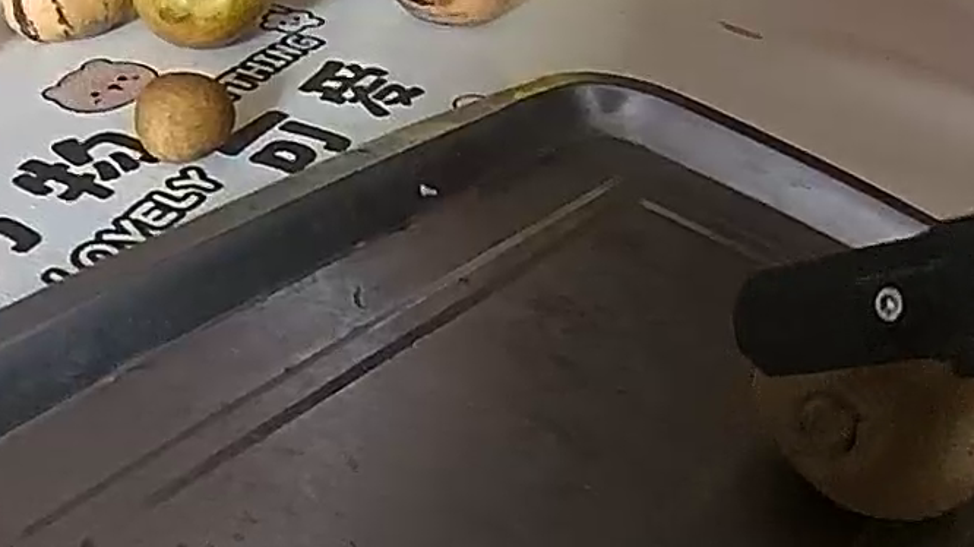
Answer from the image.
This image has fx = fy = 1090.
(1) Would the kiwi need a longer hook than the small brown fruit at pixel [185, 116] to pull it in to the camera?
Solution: no
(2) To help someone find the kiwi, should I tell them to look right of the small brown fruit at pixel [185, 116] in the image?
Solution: yes
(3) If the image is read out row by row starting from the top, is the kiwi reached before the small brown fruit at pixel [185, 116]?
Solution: no
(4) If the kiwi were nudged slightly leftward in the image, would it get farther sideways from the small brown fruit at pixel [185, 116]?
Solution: no
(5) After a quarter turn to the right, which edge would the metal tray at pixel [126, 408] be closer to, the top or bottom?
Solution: top
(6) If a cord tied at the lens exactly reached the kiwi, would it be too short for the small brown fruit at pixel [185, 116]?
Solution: yes
